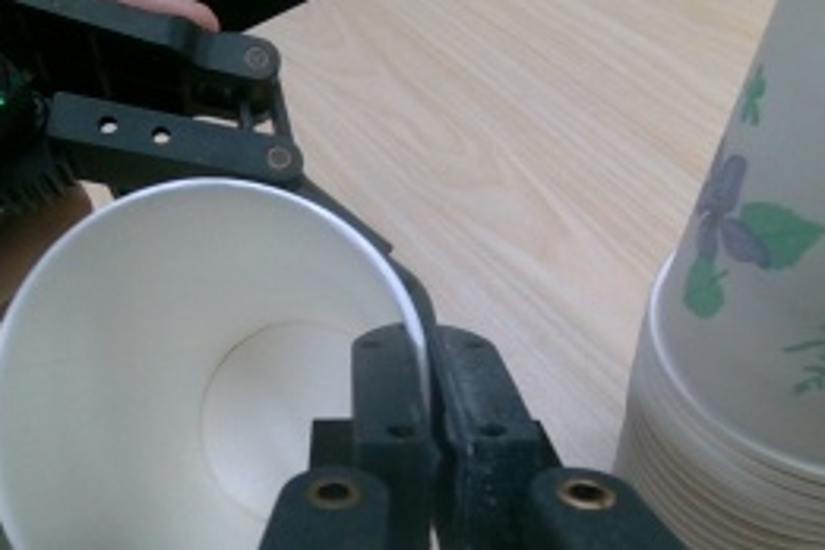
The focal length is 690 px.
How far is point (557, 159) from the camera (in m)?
0.33
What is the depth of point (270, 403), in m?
0.17
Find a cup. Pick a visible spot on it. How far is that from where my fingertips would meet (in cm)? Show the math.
Where the fingertips would meet: at (410, 381), depth ≈ 11.2 cm
Cup: at (191, 311), depth ≈ 13.8 cm
Ahead = object depth − fingertip depth = 13.8 − 11.2 = 2.6 cm
Right of the fingertips ≈ -4.2 cm
Down from the fingertips ≈ -1.2 cm
Distance = √(ahead² + right² + down²) = √(2.6² + (-4.2)² + (-1.2)²) = 5.1 cm
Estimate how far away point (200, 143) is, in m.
0.14
